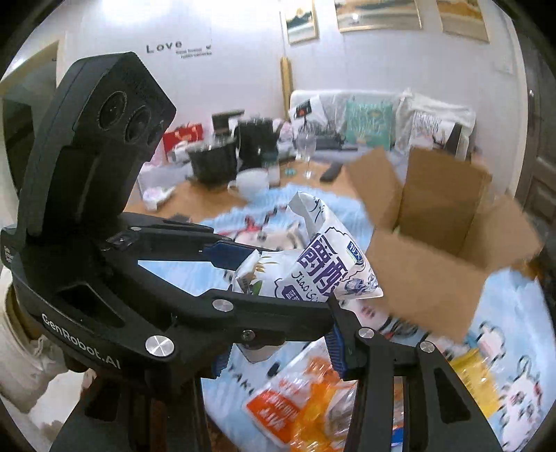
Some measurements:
In the comparison between the surface at (273, 226) and the surface at (321, 131), the closer to the camera is the surface at (273, 226).
The surface at (132, 84) lies at roughly 6 cm from the camera.
The camera sees the surface at (305, 322) at a depth of 8 cm.
